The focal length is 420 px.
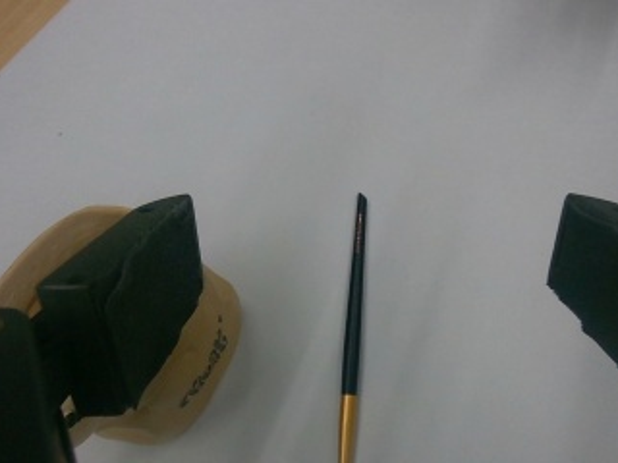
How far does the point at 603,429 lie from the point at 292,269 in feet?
0.548

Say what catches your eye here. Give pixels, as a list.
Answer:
- gold band (348,431)

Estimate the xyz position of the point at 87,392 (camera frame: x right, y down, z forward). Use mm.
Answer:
(-35, 26, 70)

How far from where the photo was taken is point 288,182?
25.3 centimetres

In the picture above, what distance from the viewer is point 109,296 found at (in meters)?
0.067

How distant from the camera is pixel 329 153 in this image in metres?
0.258

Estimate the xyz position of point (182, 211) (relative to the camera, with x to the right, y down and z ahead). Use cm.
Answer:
(-2.6, -0.4, 9.1)

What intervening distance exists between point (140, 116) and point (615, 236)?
11.19 inches

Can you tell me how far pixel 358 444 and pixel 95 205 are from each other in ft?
0.665

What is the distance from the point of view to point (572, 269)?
84 mm

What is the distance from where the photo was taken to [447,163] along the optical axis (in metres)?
0.245

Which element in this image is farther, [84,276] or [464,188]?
[464,188]

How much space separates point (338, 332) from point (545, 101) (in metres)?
0.196

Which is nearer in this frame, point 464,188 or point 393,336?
point 393,336

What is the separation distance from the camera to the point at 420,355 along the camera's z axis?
0.203 metres

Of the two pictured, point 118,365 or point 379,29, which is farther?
point 379,29

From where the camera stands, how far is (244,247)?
0.239 m

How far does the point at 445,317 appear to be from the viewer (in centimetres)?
20.9
